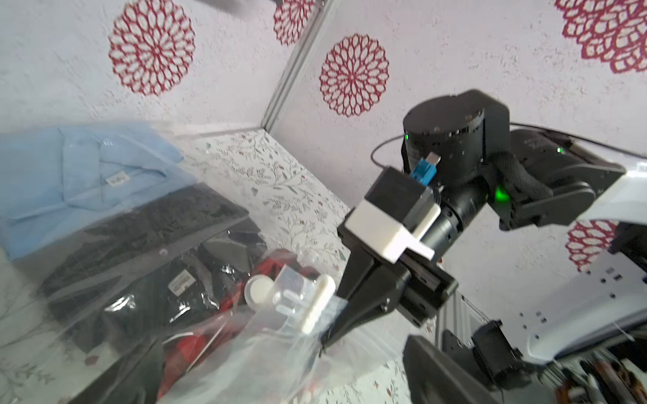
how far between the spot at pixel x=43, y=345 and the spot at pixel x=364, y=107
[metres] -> I'd say 0.804 metres.
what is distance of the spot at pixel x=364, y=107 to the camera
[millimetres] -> Its depth is about 800 millimetres.
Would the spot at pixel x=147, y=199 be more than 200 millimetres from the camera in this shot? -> Yes
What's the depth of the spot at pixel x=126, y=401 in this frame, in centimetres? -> Roughly 6.6 centimetres.
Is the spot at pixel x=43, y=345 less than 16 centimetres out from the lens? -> No
